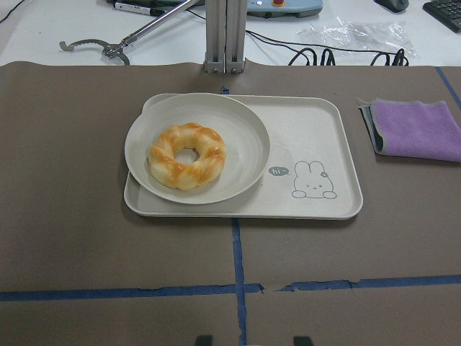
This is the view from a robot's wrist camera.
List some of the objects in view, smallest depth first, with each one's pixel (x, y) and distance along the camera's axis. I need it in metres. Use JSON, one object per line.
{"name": "bread ring", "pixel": [211, 148], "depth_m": 0.448}
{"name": "white tray", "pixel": [310, 173], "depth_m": 0.470}
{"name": "white plate", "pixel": [245, 137], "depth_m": 0.494}
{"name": "purple cloth", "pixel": [412, 129], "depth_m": 0.511}
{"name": "metal grabber tool", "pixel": [109, 50], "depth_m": 0.771}
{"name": "clear plastic bag", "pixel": [390, 37], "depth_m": 0.880}

